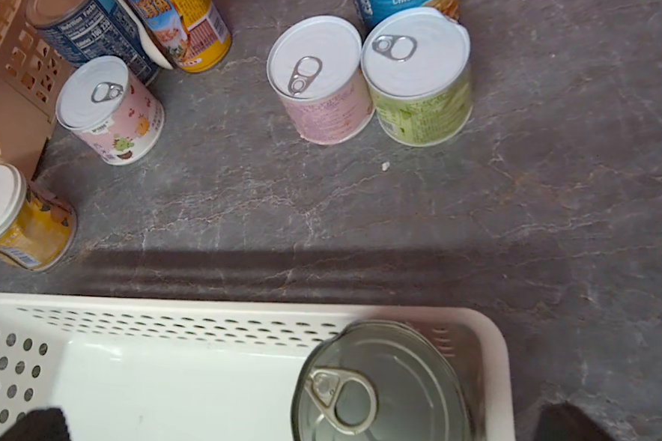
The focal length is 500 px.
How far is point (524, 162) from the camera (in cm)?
35.5
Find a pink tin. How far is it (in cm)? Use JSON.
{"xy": [314, 61], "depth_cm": 38.4}
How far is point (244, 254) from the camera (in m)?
0.394
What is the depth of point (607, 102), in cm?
35.5
